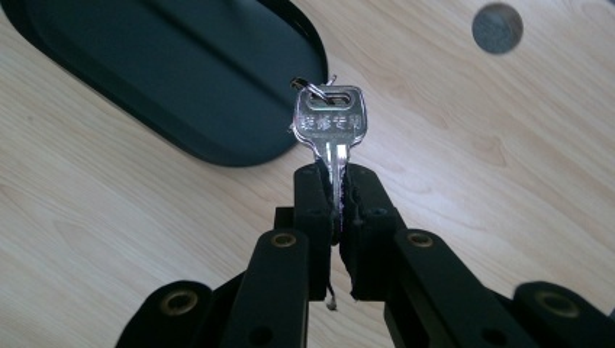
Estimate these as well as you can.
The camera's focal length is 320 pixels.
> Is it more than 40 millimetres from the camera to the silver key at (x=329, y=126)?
yes
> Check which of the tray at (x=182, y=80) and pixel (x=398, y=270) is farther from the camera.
the tray at (x=182, y=80)
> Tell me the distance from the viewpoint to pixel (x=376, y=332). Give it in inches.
11.6 inches
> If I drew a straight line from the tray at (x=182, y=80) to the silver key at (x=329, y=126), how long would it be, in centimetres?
23.1 centimetres
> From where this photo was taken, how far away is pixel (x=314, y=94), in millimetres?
104 millimetres
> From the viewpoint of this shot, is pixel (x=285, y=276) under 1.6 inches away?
no
